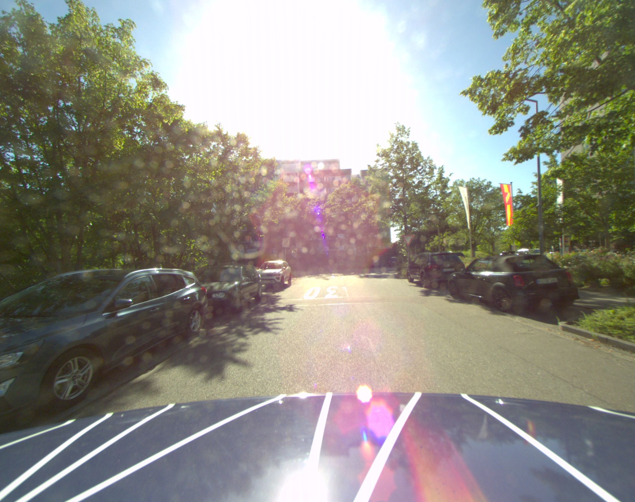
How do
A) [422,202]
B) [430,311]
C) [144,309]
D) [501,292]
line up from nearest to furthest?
1. [144,309]
2. [501,292]
3. [430,311]
4. [422,202]

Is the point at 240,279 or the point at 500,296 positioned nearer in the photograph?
the point at 500,296

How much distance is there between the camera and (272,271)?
14874mm

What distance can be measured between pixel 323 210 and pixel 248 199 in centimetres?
2517

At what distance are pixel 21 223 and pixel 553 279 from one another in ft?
46.4

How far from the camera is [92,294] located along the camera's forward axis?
13.0ft

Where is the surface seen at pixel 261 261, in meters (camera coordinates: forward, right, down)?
(48.06, -10.06, 1.92)

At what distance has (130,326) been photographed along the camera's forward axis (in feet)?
12.9

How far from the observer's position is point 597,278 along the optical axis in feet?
26.0

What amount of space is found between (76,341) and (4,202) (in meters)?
7.80

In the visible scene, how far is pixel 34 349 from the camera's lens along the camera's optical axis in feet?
9.34

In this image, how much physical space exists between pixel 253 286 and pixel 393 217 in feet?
42.6

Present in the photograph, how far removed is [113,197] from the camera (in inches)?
303

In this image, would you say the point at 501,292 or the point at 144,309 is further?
the point at 501,292

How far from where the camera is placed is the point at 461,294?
8406mm

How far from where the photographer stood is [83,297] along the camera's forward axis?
4.23 meters

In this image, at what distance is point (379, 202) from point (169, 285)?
14.4m

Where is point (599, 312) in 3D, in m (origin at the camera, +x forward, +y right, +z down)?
(5.92, 6.77, 1.47)

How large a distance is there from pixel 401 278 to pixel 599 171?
2126 centimetres

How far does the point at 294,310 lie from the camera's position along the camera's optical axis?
8664mm

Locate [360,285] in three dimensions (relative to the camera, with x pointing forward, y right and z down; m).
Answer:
(14.99, 2.50, 2.00)

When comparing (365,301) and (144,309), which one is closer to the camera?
(144,309)

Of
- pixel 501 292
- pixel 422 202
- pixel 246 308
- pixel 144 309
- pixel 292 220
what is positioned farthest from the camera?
pixel 292 220
